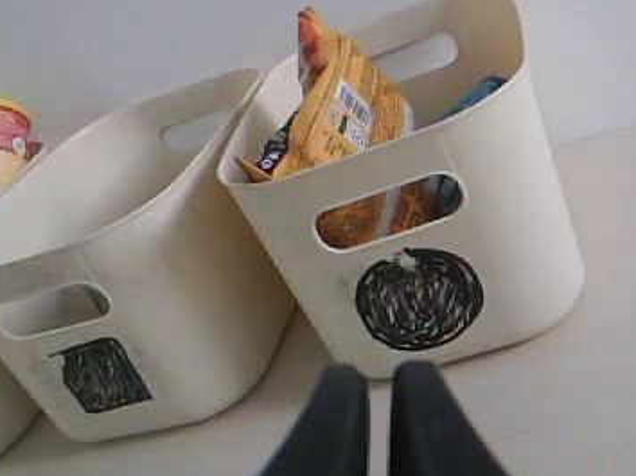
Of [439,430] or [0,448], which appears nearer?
[439,430]

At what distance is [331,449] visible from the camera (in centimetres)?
9.2

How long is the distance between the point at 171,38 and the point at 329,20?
0.12m

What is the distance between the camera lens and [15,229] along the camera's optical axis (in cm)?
62.7

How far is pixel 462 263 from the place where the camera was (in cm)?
45.4

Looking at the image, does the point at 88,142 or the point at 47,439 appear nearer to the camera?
the point at 47,439

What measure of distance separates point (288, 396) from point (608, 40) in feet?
1.09

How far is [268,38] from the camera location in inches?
26.10

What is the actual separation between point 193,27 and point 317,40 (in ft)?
0.60

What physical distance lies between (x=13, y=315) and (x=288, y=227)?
19.2cm

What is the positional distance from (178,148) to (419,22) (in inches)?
8.97

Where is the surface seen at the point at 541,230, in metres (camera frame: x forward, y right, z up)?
(0.459, 0.118, 0.004)

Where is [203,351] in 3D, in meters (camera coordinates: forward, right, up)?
(0.530, -0.066, -0.066)

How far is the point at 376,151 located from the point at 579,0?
0.886 ft

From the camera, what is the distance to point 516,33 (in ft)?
1.74

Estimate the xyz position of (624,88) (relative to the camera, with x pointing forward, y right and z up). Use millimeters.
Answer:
(630, 224, 109)

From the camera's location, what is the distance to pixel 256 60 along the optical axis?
67.4 cm

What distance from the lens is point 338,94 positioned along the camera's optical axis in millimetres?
483

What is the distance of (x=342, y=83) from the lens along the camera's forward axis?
48.9 centimetres

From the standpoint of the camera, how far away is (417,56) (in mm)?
646

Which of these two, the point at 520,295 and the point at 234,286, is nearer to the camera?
the point at 520,295

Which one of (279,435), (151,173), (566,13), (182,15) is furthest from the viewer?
(151,173)

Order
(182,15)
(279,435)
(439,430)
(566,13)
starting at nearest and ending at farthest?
(439,430), (279,435), (566,13), (182,15)
